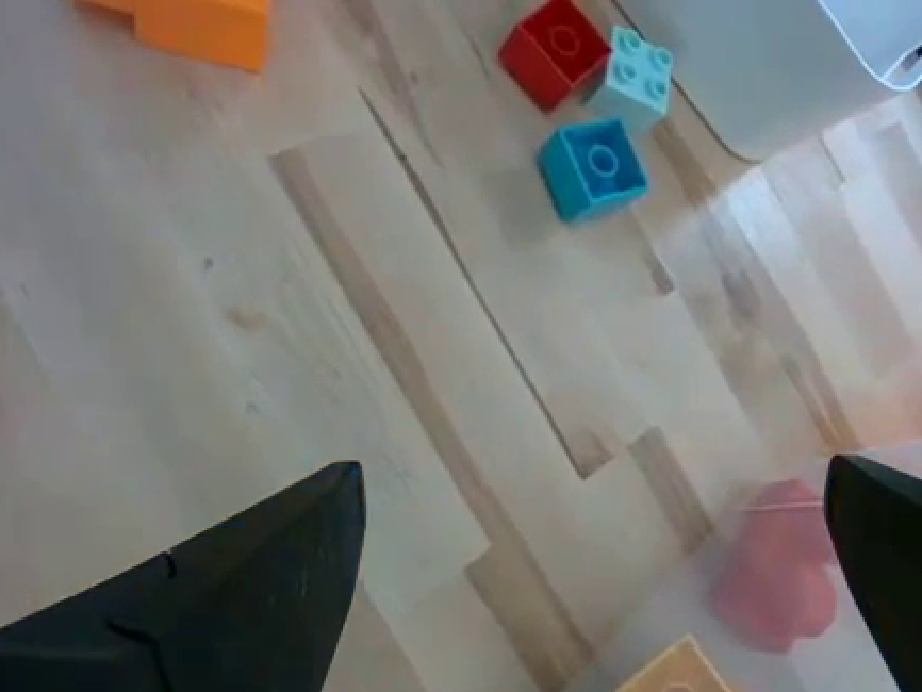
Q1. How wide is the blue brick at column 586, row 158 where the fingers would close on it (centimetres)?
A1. ~3.8 cm

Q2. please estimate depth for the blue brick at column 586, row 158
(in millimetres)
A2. ~270 mm

